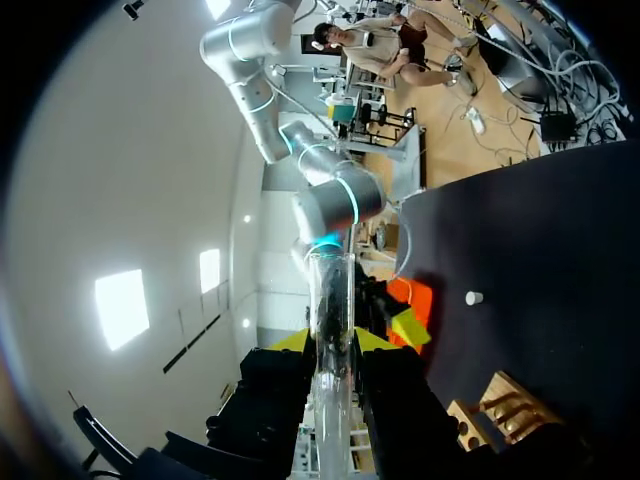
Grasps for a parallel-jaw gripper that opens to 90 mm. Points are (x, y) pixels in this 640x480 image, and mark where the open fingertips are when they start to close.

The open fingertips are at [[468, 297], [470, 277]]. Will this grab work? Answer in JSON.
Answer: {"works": false, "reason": "misses"}

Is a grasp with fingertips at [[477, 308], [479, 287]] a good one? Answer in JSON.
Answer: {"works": true}

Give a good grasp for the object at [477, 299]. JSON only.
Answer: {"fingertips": [[477, 310], [478, 285]]}

